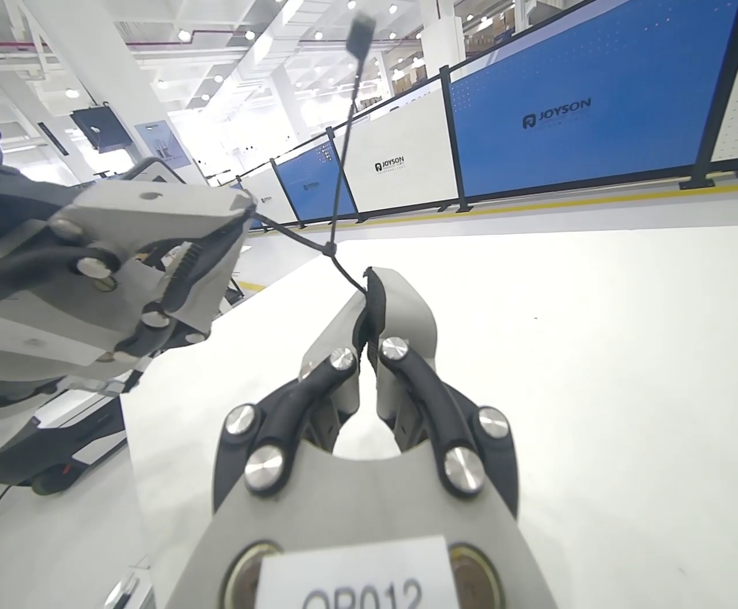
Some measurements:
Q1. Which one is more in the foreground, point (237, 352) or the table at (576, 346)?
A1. the table at (576, 346)

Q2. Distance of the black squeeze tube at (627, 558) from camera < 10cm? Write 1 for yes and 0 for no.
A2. This photo doesn't show any black squeeze tube.

